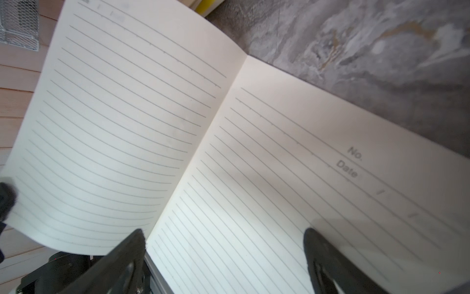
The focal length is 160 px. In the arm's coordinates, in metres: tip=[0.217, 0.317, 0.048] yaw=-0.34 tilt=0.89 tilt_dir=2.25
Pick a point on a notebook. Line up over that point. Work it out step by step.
Notebook: at (173, 139)
Going straight down, the gripper lands at: (260, 219)
Offset right in the image ~ -0.060 m
Offset up in the image ~ 0.053 m
Image right, in the arm's axes = (cos(yaw), sin(yaw)) = (cos(-0.34), sin(-0.34)) = (0.943, -0.333)
Image up, in the arm's axes = (-sin(yaw), cos(yaw)) = (0.333, 0.943)
Move = offset right * image right + offset up * image up = -0.060 * (0.943, -0.333) + 0.053 * (0.333, 0.943) = (-0.039, 0.070) m
New position = tip + move = (0.217, 0.317) + (-0.039, 0.070) = (0.178, 0.387) m
Length of the move = sqrt((-0.039)**2 + 0.070**2) = 0.080 m
Lined up before the move (within 0.02 m)? 0.080 >= 0.02, so no
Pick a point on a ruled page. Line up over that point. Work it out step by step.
Ruled page: at (141, 69)
Going straight down, the gripper lands at: (260, 219)
Offset right in the image ~ -0.056 m
Offset up in the image ~ 0.097 m
Image right, in the arm's axes = (cos(yaw), sin(yaw)) = (cos(-0.34), sin(-0.34)) = (0.943, -0.333)
Image up, in the arm's axes = (-sin(yaw), cos(yaw)) = (0.333, 0.943)
Move = offset right * image right + offset up * image up = -0.056 * (0.943, -0.333) + 0.097 * (0.333, 0.943) = (-0.021, 0.110) m
New position = tip + move = (0.217, 0.317) + (-0.021, 0.110) = (0.196, 0.427) m
Length of the move = sqrt((-0.021)**2 + 0.110**2) = 0.112 m
Lined up before the move (within 0.02 m)? 0.112 >= 0.02, so no
